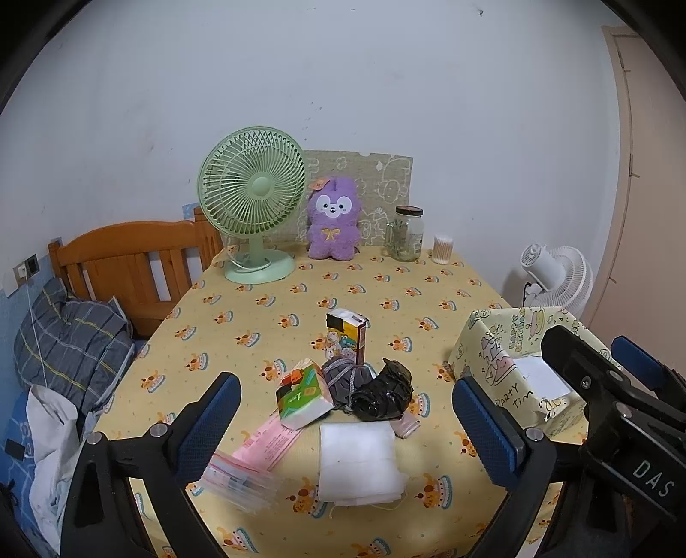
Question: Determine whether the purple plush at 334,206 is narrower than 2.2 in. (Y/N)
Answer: N.

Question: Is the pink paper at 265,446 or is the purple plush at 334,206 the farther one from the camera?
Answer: I think the purple plush.

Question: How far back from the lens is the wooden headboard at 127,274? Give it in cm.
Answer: The camera is 70.6 cm from the wooden headboard at 127,274.

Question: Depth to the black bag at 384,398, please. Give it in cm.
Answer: Looks like 24.4 cm.

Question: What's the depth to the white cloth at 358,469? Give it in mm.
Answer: I'd say 194 mm.

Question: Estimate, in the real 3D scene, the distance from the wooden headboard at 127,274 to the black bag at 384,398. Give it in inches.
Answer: Looks like 37.9 in.

